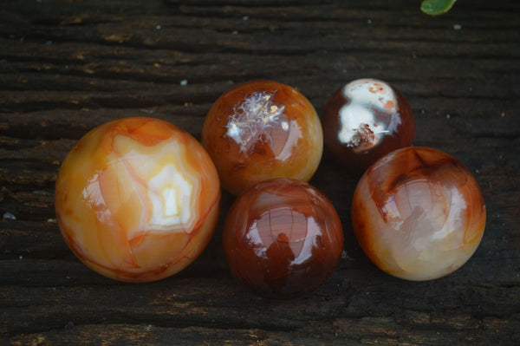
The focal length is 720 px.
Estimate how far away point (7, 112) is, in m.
0.339
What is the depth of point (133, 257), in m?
0.265
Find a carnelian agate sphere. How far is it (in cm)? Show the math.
Position in the image: (138, 199)
Endpoints: (63, 236), (212, 163)
Size in the image = sqrt((212 - 63)^2 + (236 - 163)^2) = 166 px
True size: about 6.1 cm
Depth = focal length * true size / size in the image = 720 * 6.1 / 166 = 26.5 cm
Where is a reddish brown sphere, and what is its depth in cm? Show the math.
Position in the image: (418, 214)
Endpoints: (367, 171), (468, 257)
Size in the image = sqrt((468 - 367)^2 + (257 - 171)^2) = 133 px
True size: about 5.1 cm
Depth = focal length * true size / size in the image = 720 * 5.1 / 133 = 27.6 cm
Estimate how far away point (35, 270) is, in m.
0.296
